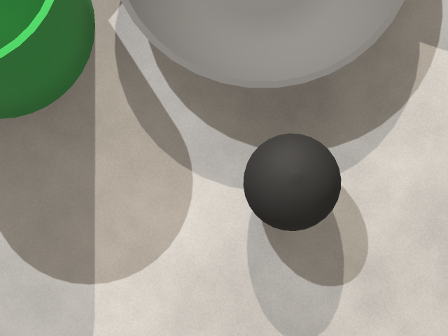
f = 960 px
What's the z-distance of pixel (390, 79) from the camera?
Answer: around 45 centimetres
Work out how far the ball at (292, 182) is from the camera's viewpoint.
Answer: around 40 centimetres
Find the distance between pixel (161, 248) and the camera.
Answer: around 44 centimetres
what depth is pixel (330, 66) at
Answer: around 42 centimetres
